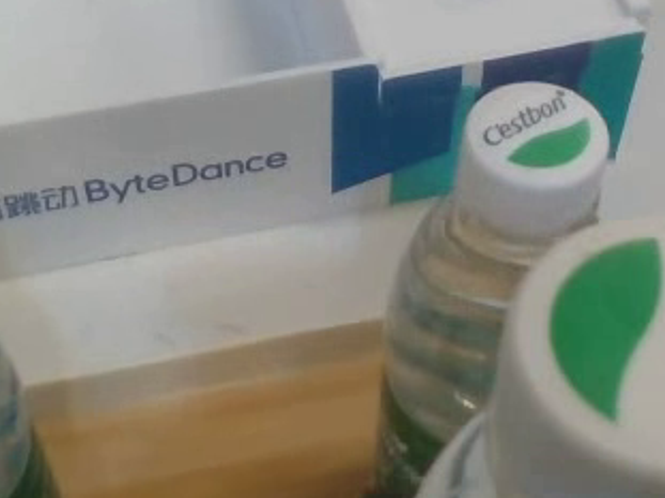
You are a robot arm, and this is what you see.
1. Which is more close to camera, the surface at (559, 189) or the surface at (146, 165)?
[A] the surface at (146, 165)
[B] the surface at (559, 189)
B
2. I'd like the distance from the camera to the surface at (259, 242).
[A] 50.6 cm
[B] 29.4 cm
A
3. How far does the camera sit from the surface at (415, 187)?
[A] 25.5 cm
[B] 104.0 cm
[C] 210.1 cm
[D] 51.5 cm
D
